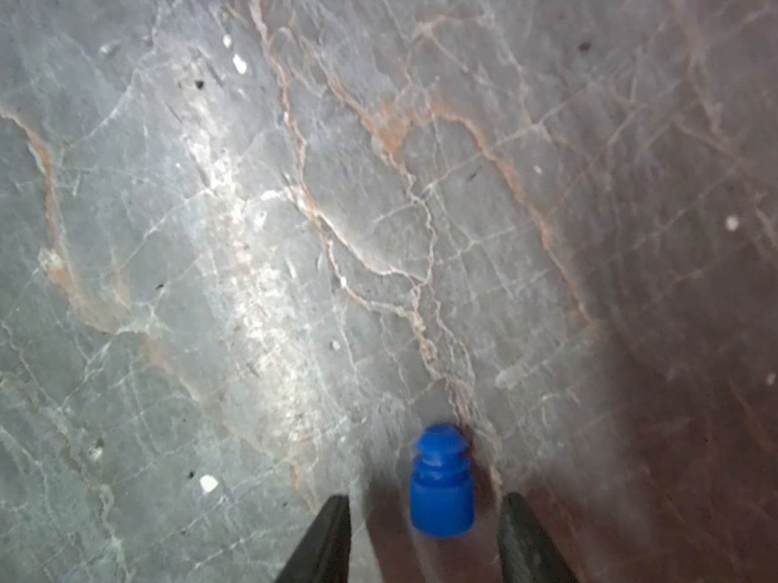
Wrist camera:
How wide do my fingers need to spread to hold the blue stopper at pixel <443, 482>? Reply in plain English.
The breadth of the blue stopper at pixel <443, 482> is about 1.4 centimeters.
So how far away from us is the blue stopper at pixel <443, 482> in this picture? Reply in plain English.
The range from the camera to the blue stopper at pixel <443, 482> is 9.5 centimeters.
